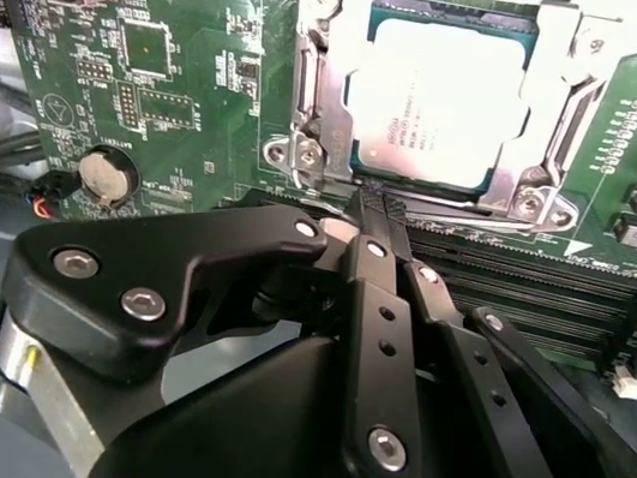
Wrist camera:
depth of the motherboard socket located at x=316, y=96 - 14.1 cm
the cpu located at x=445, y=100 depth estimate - 12.9 cm
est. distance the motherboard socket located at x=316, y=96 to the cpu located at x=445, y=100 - 3.7 cm
